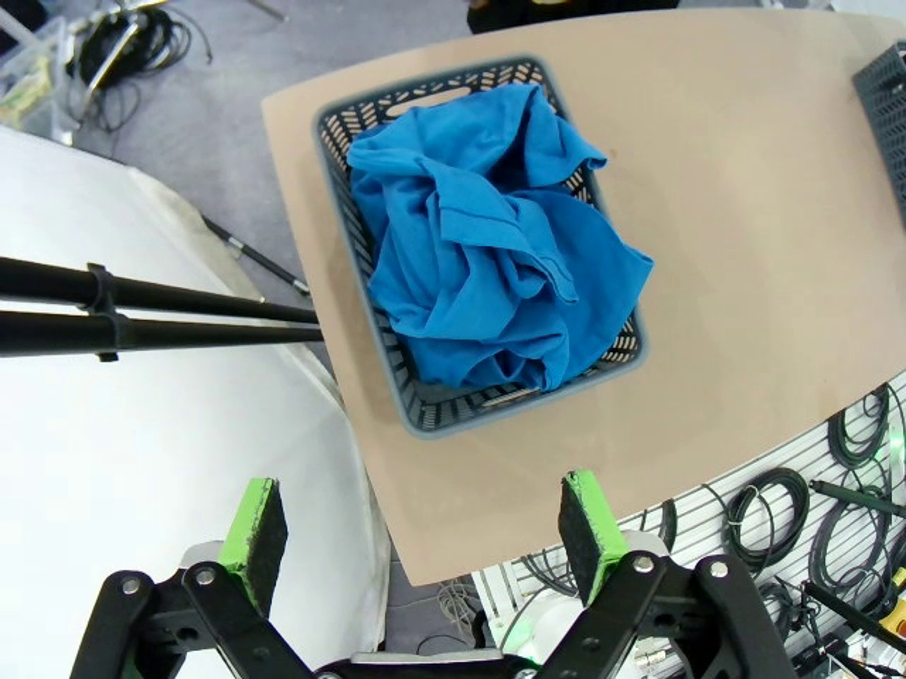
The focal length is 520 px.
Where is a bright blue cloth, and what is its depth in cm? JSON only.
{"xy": [504, 282], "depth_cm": 38.1}
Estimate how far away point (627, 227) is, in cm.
55.0
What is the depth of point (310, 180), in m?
0.54
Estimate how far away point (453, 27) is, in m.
1.42
